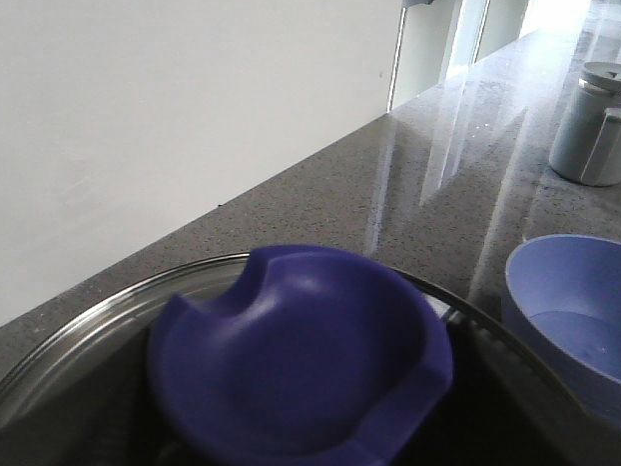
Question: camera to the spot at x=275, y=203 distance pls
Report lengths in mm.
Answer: 492

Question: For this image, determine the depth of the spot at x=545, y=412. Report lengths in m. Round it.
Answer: 0.08

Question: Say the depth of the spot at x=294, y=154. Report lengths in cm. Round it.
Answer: 55

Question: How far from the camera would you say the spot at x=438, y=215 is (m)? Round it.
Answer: 0.50

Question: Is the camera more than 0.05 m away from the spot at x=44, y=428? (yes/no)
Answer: yes

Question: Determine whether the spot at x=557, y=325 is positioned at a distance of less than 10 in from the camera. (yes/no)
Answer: no

